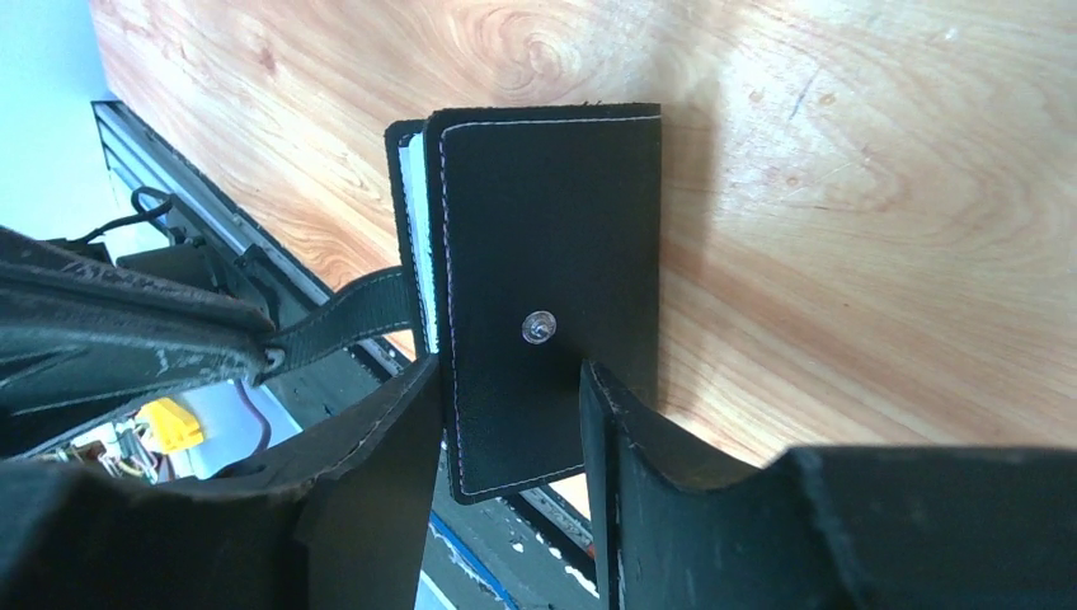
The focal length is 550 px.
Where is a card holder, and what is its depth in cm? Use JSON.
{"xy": [528, 183], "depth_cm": 13.3}
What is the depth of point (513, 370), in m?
0.144
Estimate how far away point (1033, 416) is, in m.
0.118
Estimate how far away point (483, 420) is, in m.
0.144
